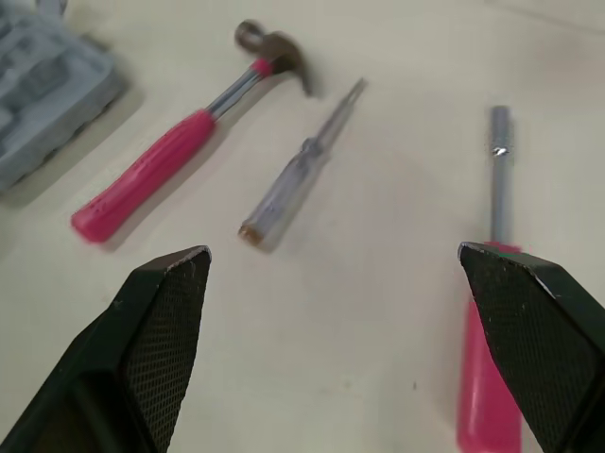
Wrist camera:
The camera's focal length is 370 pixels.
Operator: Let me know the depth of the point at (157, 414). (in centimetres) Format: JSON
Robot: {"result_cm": 6.5}
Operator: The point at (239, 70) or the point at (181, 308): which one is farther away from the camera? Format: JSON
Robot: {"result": "point at (239, 70)"}
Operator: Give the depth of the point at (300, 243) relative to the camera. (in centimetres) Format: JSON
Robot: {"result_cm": 19.2}
